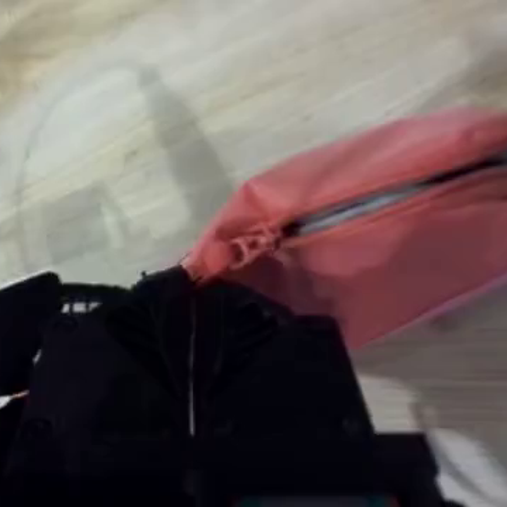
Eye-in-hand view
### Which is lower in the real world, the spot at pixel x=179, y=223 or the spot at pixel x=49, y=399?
spot at pixel x=179, y=223

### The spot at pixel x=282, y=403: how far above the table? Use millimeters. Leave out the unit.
188

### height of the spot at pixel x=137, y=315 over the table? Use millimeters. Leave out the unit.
177

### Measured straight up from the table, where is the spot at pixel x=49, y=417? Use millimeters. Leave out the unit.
211

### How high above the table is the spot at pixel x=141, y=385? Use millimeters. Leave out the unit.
197

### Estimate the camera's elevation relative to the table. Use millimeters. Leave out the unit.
273

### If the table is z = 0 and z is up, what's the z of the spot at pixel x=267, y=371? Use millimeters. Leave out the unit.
183

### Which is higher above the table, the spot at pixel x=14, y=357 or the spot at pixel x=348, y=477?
spot at pixel x=348, y=477

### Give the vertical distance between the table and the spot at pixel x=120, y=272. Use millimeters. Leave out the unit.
0

